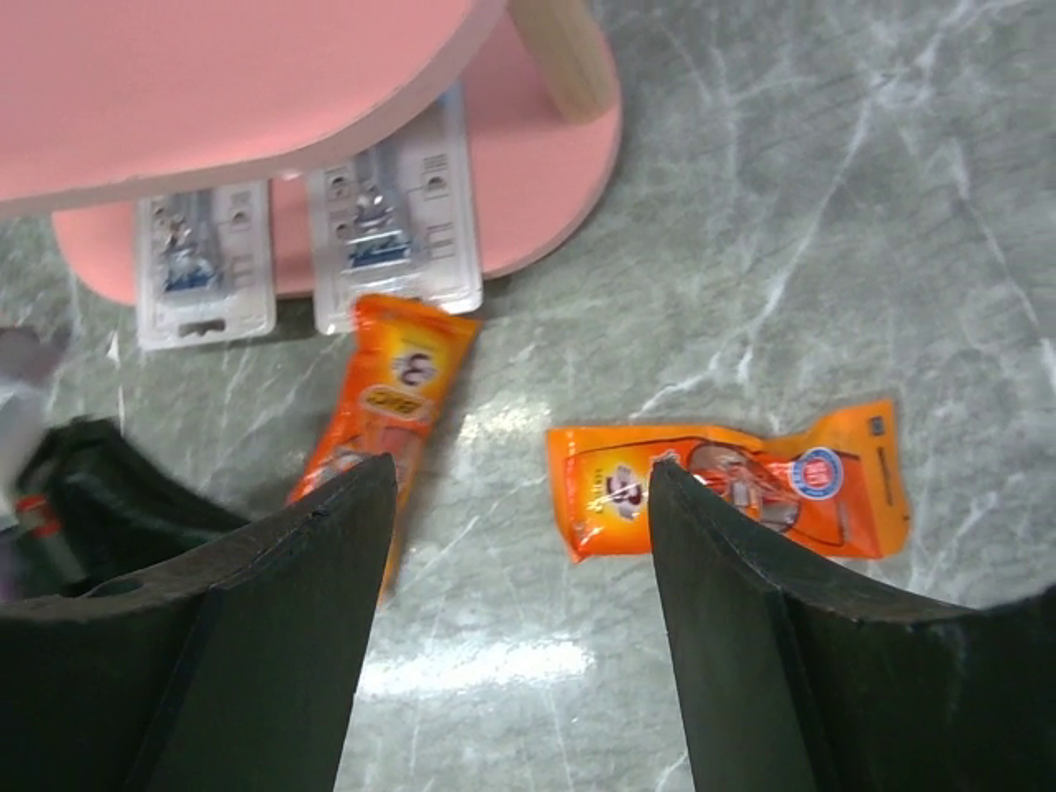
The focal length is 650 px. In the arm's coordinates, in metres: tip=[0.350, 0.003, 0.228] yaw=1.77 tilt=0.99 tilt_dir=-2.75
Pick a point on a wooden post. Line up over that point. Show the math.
Wooden post: pixel (563, 40)
Going straight down, the gripper lands at: (644, 459)
Error right in the image ~ -0.018 m
Error up in the image ~ 0.180 m
Image right, in the arm's axes = (cos(yaw), sin(yaw)) = (cos(1.77), sin(1.77)) = (-0.198, 0.980)
Image up, in the arm's axes = (-sin(yaw), cos(yaw)) = (-0.980, -0.198)
Move = error right * image right + error up * image up = -0.018 * (-0.198, 0.980) + 0.180 * (-0.980, -0.198) = (-0.173, -0.053) m
New position = tip + move = (0.350, 0.003) + (-0.173, -0.053) = (0.177, -0.050) m
Distance to move = sqrt((-0.173)**2 + (-0.053)**2) = 0.181 m
Lined up before moving (within 0.02 m)? 0.181 >= 0.02, so no
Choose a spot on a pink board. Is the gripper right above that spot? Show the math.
Pink board: pixel (540, 165)
Going straight down, the gripper lands at: (644, 459)
Error right in the image ~ -0.051 m
Error up in the image ~ 0.159 m
Image right, in the arm's axes = (cos(yaw), sin(yaw)) = (cos(1.77), sin(1.77)) = (-0.198, 0.980)
Image up, in the arm's axes = (-sin(yaw), cos(yaw)) = (-0.980, -0.198)
Move = error right * image right + error up * image up = -0.051 * (-0.198, 0.980) + 0.159 * (-0.980, -0.198) = (-0.146, -0.081) m
New position = tip + move = (0.350, 0.003) + (-0.146, -0.081) = (0.204, -0.078) m
Distance to move = sqrt((-0.146)**2 + (-0.081)**2) = 0.167 m
Lined up (within 0.02 m)? 0.167 >= 0.02, so no
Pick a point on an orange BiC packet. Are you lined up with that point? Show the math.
Orange BiC packet: pixel (822, 485)
Going straight down, the gripper lands at: (644, 459)
Error right in the image ~ 0.087 m
Error up in the image ~ -0.012 m
Image right, in the arm's axes = (cos(yaw), sin(yaw)) = (cos(1.77), sin(1.77)) = (-0.198, 0.980)
Image up, in the arm's axes = (-sin(yaw), cos(yaw)) = (-0.980, -0.198)
Move = error right * image right + error up * image up = 0.087 * (-0.198, 0.980) + (-0.012) * (-0.980, -0.198) = (-0.005, 0.088) m
New position = tip + move = (0.350, 0.003) + (-0.005, 0.088) = (0.345, 0.091) m
Distance to move = sqrt((-0.005)**2 + 0.088**2) = 0.088 m
Lined up (within 0.02 m)? 0.088 >= 0.02, so no
